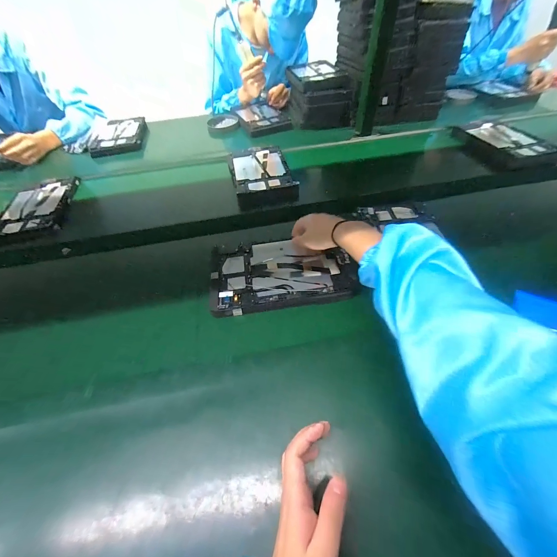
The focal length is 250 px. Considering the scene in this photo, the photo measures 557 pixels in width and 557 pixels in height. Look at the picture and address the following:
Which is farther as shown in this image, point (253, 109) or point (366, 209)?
point (253, 109)

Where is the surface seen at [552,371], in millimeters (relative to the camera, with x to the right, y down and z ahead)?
(181, 61, 168)

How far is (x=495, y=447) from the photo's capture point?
17.6 centimetres

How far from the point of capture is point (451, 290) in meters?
0.23

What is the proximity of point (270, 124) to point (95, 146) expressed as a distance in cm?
56.6

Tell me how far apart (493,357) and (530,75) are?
135.4 centimetres

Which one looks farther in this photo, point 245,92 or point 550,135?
point 550,135

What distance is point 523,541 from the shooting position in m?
0.17

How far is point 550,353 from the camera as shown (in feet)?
0.58

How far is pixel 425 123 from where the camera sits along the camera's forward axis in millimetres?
882

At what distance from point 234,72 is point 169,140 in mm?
368

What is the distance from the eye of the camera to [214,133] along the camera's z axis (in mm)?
924

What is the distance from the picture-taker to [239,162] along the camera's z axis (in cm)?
71.7

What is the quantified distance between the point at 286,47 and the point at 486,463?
112.7 centimetres

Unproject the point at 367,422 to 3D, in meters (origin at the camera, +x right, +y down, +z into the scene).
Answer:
(0.115, 0.186, 0.328)

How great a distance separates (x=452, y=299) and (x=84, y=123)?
1.23 m

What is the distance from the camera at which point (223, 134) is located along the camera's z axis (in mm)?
930

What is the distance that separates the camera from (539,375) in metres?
0.17

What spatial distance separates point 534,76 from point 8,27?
5.946 feet

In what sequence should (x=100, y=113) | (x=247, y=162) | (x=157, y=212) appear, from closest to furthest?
1. (x=247, y=162)
2. (x=100, y=113)
3. (x=157, y=212)

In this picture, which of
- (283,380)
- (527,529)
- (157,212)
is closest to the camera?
(527,529)

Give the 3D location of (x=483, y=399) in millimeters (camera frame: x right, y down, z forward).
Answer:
(138, 82, 171)

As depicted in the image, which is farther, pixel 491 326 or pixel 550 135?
pixel 550 135
